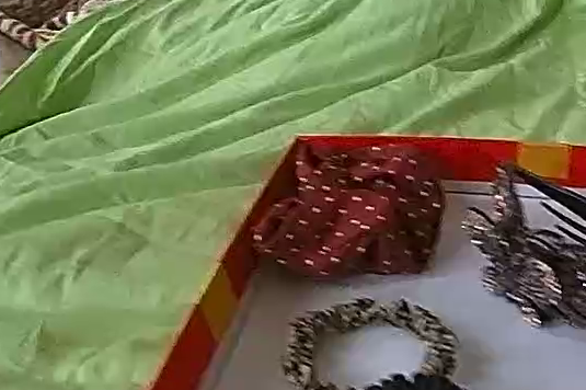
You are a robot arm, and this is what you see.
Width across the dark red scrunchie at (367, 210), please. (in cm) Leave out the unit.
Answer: 7.4
